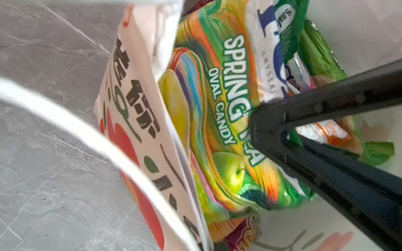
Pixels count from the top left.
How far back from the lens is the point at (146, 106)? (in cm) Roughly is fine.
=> 12
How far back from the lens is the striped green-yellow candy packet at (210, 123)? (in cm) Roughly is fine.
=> 13
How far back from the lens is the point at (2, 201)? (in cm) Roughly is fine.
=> 32
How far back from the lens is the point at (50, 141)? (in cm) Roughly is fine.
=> 34
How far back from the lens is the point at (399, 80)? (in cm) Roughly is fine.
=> 7
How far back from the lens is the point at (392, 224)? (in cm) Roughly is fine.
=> 9
